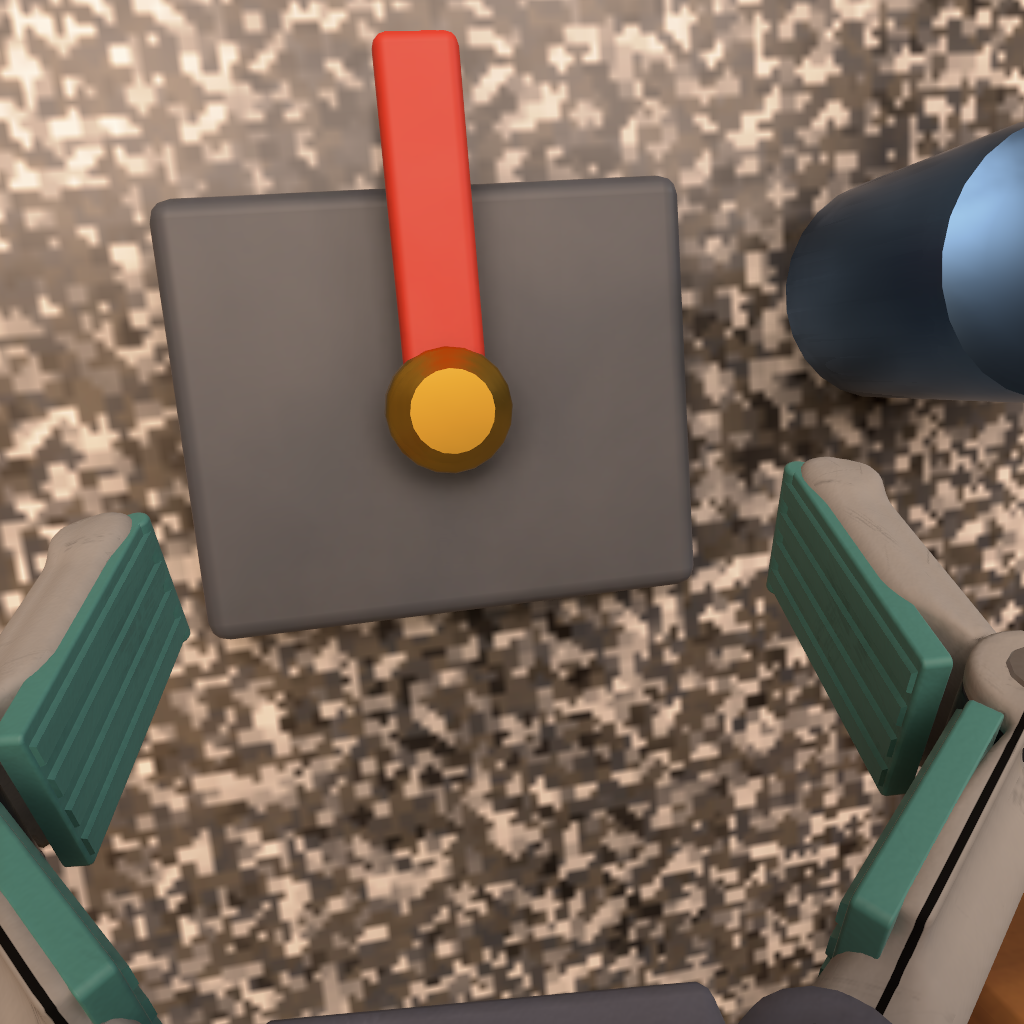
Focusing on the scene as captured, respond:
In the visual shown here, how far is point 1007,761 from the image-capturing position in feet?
0.27

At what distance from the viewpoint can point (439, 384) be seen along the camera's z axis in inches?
6.97

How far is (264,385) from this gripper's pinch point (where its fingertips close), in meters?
0.08

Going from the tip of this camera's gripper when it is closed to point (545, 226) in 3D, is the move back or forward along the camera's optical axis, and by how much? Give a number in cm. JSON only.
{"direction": "forward", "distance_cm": 5.7}

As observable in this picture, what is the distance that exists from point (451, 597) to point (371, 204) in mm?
91

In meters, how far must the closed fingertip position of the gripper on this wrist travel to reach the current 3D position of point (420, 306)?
0.07

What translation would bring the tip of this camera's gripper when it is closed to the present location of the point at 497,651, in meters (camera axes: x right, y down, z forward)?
(0.002, 0.031, 0.086)

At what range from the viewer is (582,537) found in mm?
206

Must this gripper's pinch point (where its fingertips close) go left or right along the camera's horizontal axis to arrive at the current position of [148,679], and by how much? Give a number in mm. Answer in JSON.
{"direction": "left", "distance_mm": 47}

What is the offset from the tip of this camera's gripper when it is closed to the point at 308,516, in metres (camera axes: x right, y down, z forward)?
(-0.041, -0.004, 0.059)

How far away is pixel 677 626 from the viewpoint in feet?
0.75

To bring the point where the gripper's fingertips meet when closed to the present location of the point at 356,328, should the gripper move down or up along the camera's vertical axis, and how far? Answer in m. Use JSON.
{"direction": "up", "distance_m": 0.047}

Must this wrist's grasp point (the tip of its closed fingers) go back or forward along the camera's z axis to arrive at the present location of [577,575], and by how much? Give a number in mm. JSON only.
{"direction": "forward", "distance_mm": 72}

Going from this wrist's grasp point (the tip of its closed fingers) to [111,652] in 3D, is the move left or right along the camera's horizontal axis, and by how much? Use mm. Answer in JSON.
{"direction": "left", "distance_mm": 48}

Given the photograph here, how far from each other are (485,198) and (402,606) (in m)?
0.10

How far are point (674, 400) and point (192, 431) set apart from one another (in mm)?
112

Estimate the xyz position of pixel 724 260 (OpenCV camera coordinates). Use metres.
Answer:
(0.054, -0.064, 0.216)

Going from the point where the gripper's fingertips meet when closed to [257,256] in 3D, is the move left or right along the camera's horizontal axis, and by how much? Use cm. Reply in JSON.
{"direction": "left", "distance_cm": 4.9}

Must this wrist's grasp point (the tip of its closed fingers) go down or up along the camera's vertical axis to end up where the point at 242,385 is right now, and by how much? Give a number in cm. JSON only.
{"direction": "up", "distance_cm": 3.4}

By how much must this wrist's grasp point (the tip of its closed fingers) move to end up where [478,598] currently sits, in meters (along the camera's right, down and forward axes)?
(-0.002, 0.015, 0.069)
